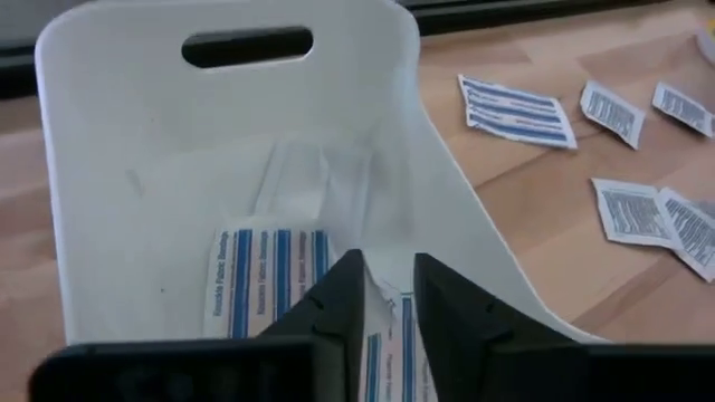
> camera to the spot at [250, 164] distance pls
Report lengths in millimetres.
189mm
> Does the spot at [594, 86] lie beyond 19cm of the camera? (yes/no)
yes
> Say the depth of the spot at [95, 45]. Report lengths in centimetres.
12.5cm
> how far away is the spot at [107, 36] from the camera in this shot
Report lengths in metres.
0.126m
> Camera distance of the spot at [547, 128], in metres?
0.269m
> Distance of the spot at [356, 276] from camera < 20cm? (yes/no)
yes
